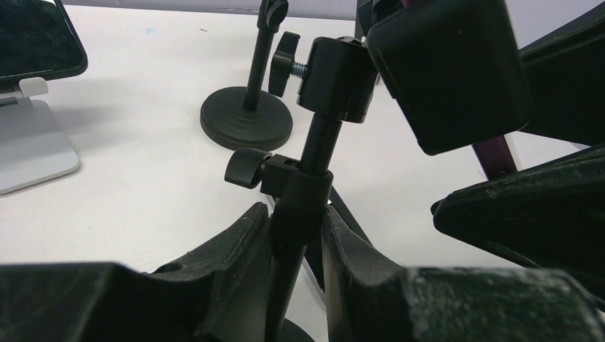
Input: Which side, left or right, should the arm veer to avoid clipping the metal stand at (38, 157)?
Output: Right
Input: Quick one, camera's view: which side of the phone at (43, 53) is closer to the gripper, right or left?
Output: Right
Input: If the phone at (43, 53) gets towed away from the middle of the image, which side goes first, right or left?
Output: Left
